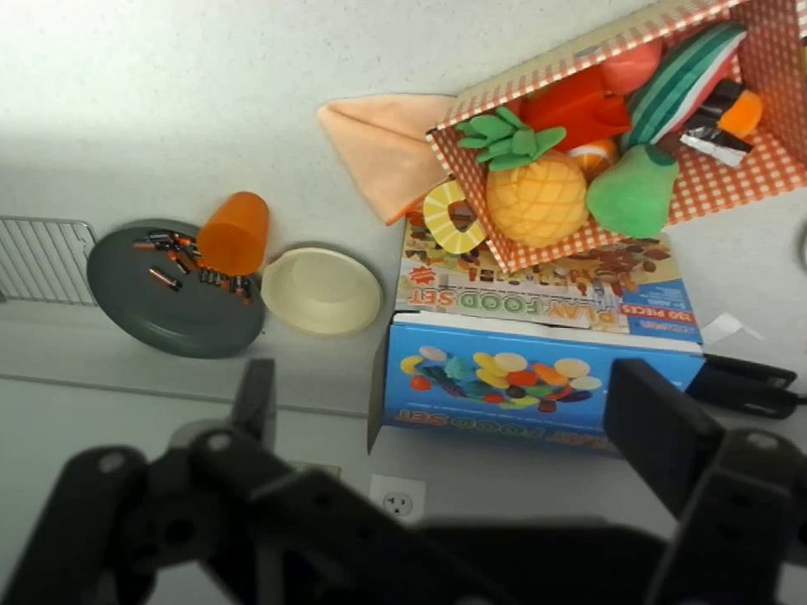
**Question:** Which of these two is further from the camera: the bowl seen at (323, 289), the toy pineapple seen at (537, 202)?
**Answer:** the bowl

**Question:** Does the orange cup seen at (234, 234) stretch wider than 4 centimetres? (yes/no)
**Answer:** yes

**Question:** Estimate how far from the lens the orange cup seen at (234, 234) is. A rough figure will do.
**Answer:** 69 centimetres

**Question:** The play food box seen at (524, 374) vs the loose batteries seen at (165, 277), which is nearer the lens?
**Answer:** the play food box

